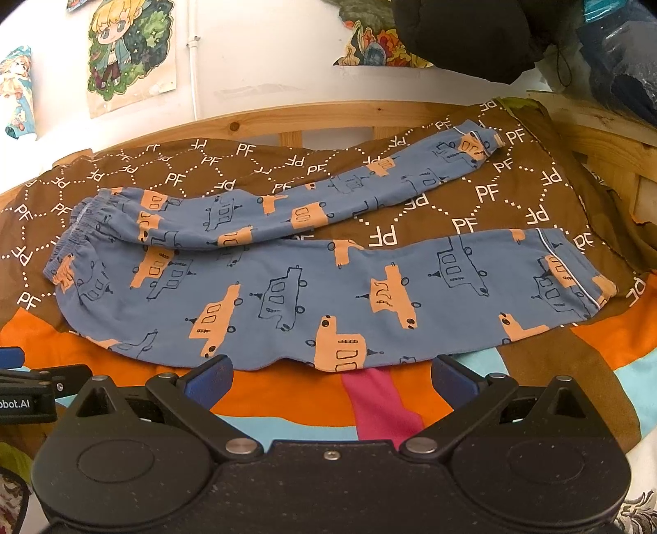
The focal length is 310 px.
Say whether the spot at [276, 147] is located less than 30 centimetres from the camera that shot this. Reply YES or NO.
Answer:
NO.
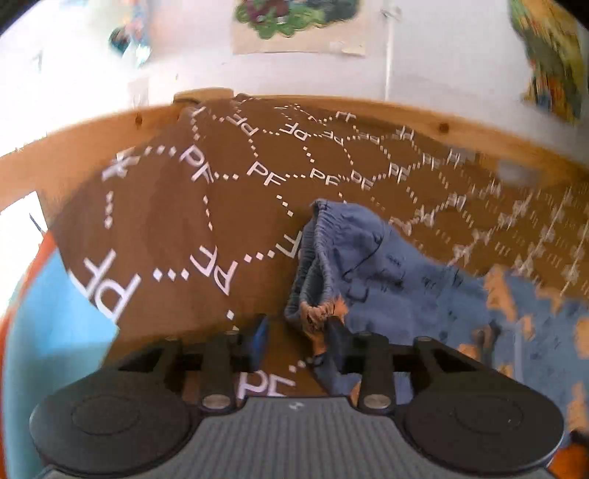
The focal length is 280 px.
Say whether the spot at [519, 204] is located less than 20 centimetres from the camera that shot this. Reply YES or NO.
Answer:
NO.
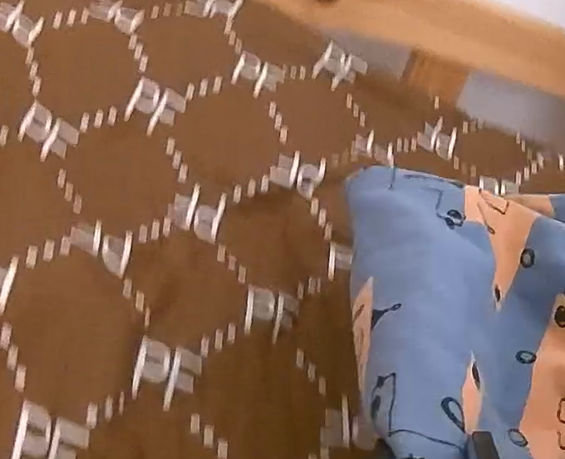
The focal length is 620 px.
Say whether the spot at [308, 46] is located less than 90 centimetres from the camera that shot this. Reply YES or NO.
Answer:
YES.
